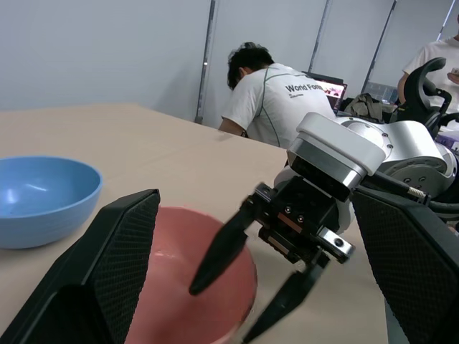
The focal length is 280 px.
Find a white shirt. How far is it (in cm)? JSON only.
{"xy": [273, 98], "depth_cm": 97.4}
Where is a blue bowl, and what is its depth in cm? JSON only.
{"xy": [48, 193], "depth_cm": 34.3}
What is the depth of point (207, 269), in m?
0.185
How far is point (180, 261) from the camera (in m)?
0.268
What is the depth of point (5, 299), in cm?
22.4
